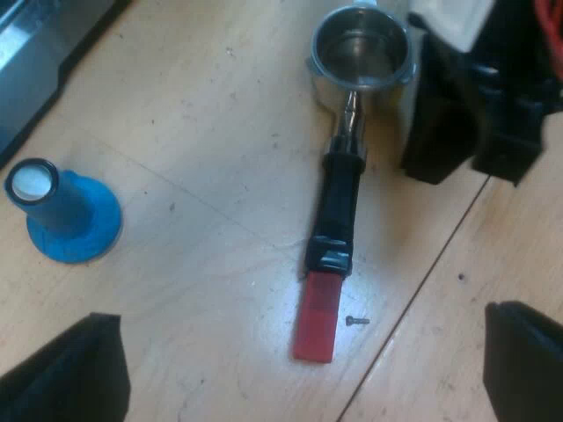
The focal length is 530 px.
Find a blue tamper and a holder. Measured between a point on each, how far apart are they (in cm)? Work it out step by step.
Blue tamper: pixel (69, 215), depth ~ 27.0 cm
Holder: pixel (339, 189), depth ~ 30.7 cm
Gap in the image plane ~ 14.1 cm
Depth gap = 30.7 - 27.0 = 3.7 cm
Distance = sqrt(gap in the image plane**2 + depth gap**2) = sqrt(14.1**2 + 3.7**2) = 14.6 cm
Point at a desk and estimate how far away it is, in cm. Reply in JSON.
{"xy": [202, 149], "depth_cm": 33.0}
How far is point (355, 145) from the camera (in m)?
0.311
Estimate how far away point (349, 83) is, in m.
0.304
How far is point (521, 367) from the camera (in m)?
0.103
